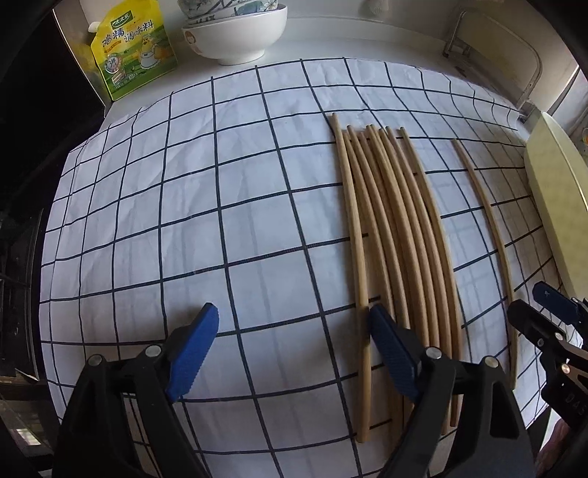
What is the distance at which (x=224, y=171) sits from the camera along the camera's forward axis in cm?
15.1

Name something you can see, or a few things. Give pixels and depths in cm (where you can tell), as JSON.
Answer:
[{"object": "seasoning pouch", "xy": [132, 47]}, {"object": "stacked bowls", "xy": [239, 33]}, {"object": "checked cloth", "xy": [184, 220], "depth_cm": 14.0}]

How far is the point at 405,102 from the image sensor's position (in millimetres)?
181

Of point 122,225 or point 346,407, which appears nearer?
point 346,407

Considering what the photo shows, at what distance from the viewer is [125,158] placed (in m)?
0.16

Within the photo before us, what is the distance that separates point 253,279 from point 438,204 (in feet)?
0.47

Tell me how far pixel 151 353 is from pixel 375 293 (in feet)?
0.38

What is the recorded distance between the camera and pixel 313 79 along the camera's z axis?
180 millimetres

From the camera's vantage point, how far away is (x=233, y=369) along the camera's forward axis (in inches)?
4.28

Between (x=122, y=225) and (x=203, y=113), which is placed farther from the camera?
(x=203, y=113)

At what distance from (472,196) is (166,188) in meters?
0.25

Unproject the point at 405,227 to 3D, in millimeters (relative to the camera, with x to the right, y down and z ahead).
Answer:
(68, -12, 125)

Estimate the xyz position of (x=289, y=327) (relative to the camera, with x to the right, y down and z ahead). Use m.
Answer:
(-0.002, 0.044, 0.116)

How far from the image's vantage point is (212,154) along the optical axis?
0.16 meters

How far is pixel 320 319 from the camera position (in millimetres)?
118

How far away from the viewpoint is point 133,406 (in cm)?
9.5

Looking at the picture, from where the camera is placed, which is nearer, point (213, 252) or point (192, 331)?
point (192, 331)

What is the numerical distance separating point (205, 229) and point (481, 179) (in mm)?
243
